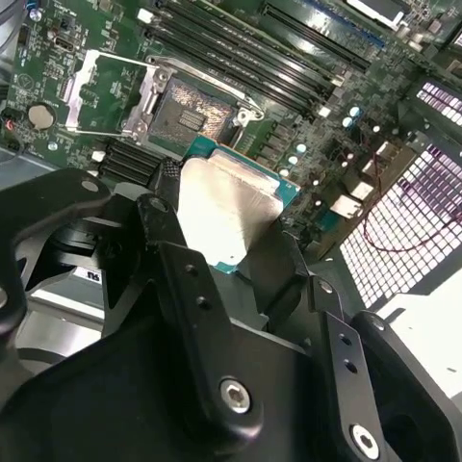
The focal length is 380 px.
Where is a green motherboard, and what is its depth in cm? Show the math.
Position in the image: (295, 84)
Edges: (3, 115), (397, 115)
Size in the image = 397 - 3 = 394 px
True size ≈ 32.0 cm
Distance from the camera = focal length × true size / size in the image = 380 × 32.0 / 394 = 30.9 cm
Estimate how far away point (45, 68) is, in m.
0.294
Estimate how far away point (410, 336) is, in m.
0.495
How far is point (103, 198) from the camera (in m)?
0.102
